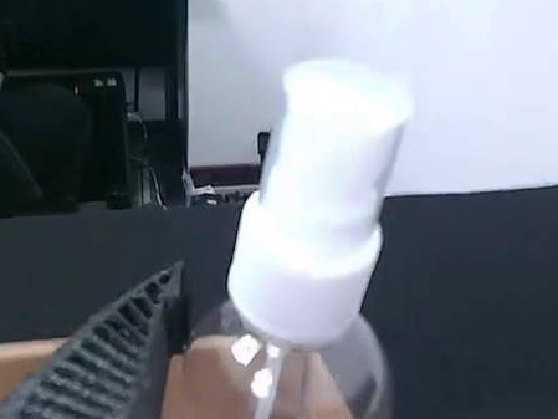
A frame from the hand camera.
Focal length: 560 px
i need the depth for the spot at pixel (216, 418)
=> It's about 5.1 inches away.
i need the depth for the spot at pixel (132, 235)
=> It's about 11.4 inches away.
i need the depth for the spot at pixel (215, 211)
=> It's about 12.2 inches away.
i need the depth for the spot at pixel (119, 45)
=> It's about 59.3 inches away.
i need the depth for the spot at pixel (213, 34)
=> It's about 62.7 inches away.
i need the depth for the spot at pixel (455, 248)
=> It's about 11.8 inches away.
